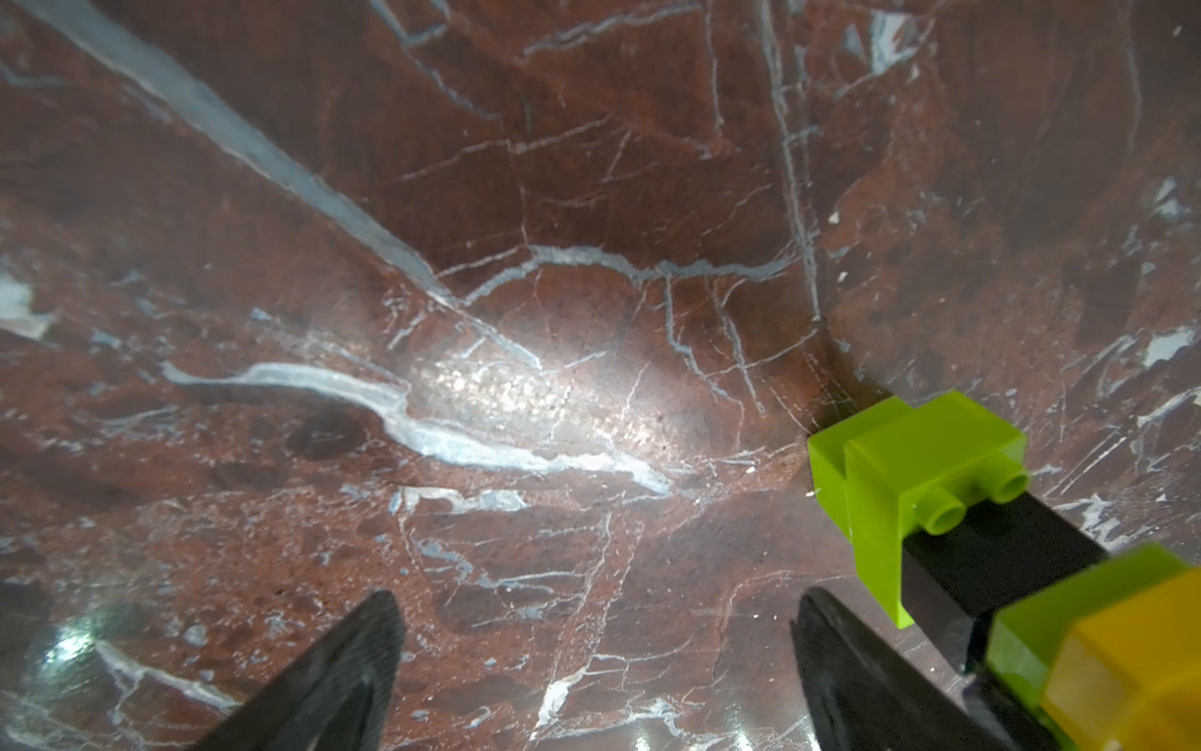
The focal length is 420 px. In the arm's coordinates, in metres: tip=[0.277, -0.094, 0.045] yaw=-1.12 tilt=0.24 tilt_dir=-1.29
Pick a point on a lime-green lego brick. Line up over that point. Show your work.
Lime-green lego brick: at (1032, 627)
Where the gripper would land: (570, 492)
Offset right in the image ≈ 0.075 m
Offset up in the image ≈ 0.015 m (measured parallel to the ground, though from here the point appears below the landing spot)
Image right, in the arm's axes = (cos(yaw), sin(yaw)) = (cos(-1.12), sin(-1.12)) = (0.436, -0.900)
Image up, in the arm's axes = (-sin(yaw), cos(yaw)) = (0.900, 0.436)
Move = offset right × image right + offset up × image up = 0.075 × (0.436, -0.900) + 0.015 × (0.900, 0.436) = (0.046, -0.061) m
Goal = tip + move = (0.277, -0.094) + (0.046, -0.061) = (0.323, -0.155) m
Distance to move = √(0.046² + (-0.061)²) = 0.076 m
Lined up already (within 0.02 m)? 0.076 ≥ 0.02, so no
